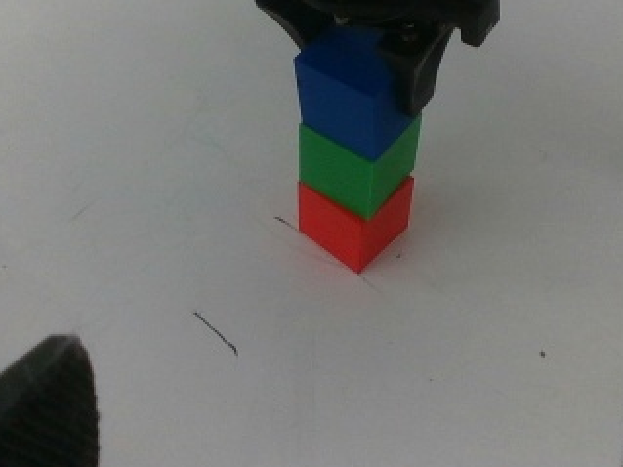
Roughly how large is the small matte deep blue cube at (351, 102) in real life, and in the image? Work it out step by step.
True size ≈ 7.0 cm
Edges: (325, 33), (372, 159)
Apparent size = √((372 − 325)² + (159 − 33)²) = 134 px
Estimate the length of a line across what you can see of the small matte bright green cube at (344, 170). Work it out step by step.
True size ≈ 6.6 cm
Edges: (299, 174), (412, 166)
Apparent size = √((412 − 299)² + (174 − 166)²) = 113 px
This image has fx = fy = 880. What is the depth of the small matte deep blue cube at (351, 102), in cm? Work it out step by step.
Depth = focal length × true size ÷ apparent size = 880 × 7.0 ÷ 134 = 46.0 cm
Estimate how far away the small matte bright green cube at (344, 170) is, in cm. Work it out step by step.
Depth = focal length × true size ÷ apparent size = 880 × 6.6 ÷ 113 = 51.4 cm
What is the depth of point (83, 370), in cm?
10.9
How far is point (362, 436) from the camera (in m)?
0.473
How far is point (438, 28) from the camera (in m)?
0.400
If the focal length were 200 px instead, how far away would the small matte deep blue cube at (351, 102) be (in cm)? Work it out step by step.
Depth = focal length × true size ÷ apparent size = 200 × 7.0 ÷ 134 = 10.4 cm
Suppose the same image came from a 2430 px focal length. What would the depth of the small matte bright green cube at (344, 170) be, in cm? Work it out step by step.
Depth = focal length × true size ÷ apparent size = 2430 × 6.6 ÷ 113 = 141.9 cm
